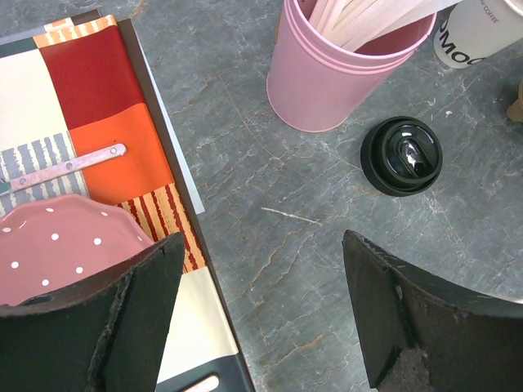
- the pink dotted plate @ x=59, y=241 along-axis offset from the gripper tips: 3 inches
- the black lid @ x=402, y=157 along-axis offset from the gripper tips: 7 inches
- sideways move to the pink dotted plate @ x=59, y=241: left by 8 inches
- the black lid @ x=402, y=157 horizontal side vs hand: right
